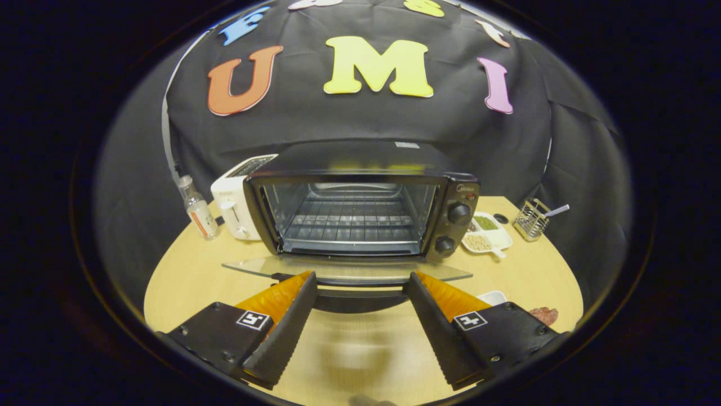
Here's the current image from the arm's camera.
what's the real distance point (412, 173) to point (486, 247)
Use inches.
About 11.6 inches
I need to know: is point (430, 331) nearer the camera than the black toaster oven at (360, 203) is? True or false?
True
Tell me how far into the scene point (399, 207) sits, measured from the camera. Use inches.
About 16.6 inches
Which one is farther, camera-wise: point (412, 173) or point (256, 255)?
Point (256, 255)
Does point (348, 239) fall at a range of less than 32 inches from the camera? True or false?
True
